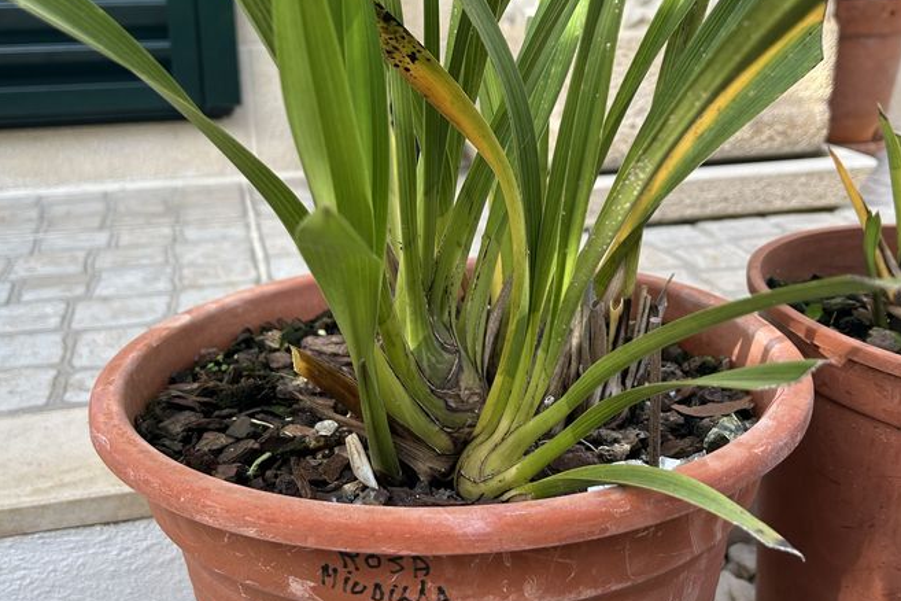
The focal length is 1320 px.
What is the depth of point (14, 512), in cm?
71.4
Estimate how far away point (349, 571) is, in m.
0.481
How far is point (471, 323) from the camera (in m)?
0.573
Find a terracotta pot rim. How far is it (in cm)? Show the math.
Pixel: (418, 522)
Edges: (100, 456), (770, 467)
Size in the image = sqrt((770 - 100)**2 + (467 - 456)**2) = 670 px
Real size ~ 24.3 cm
Distance from the camera = focal length * real size / size in the image = 1320 * 24.3 / 670 = 47.9 cm
